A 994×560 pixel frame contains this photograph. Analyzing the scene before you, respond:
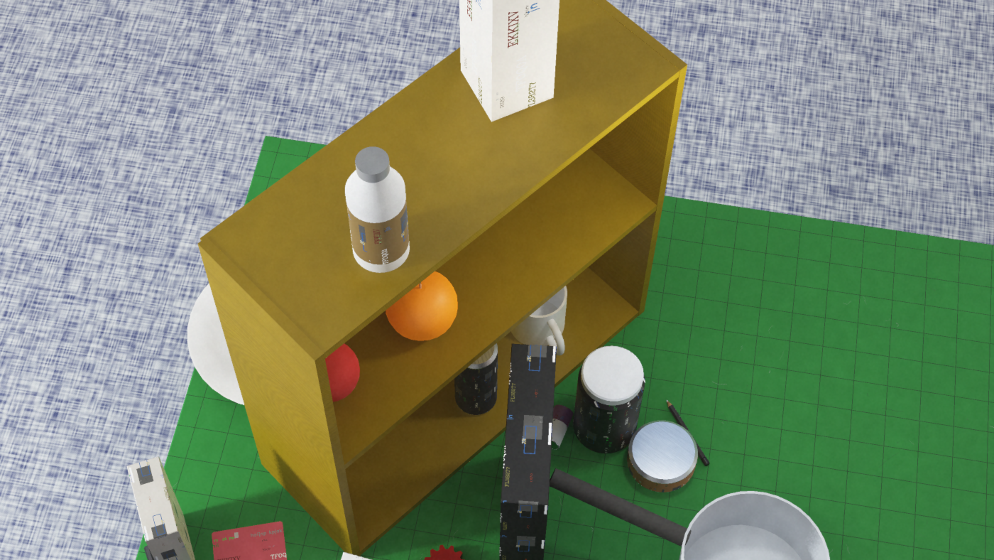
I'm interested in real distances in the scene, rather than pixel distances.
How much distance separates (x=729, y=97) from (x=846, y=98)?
223 millimetres

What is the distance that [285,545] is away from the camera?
193.4cm

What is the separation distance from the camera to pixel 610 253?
2046 millimetres

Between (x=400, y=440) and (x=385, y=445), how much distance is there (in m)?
0.018

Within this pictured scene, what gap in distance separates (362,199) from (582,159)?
0.525 m

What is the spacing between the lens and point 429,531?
194.5 centimetres

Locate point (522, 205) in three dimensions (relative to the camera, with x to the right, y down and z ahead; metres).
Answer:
(0.029, -0.087, 1.870)

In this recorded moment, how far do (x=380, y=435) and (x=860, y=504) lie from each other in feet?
2.071

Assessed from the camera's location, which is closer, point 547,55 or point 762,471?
point 547,55

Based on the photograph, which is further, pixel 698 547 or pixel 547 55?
pixel 698 547

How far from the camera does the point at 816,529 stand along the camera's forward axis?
6.067 ft

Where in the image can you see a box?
(160, 512)

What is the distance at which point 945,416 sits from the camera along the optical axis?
2.029m

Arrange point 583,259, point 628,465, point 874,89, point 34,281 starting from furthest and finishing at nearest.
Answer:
point 874,89
point 34,281
point 628,465
point 583,259

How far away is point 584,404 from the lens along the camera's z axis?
1.908 meters

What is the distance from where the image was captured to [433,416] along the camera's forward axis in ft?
6.598

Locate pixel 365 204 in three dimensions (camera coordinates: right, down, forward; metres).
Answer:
(-0.118, -0.068, 1.435)

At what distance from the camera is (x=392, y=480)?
196.7 centimetres
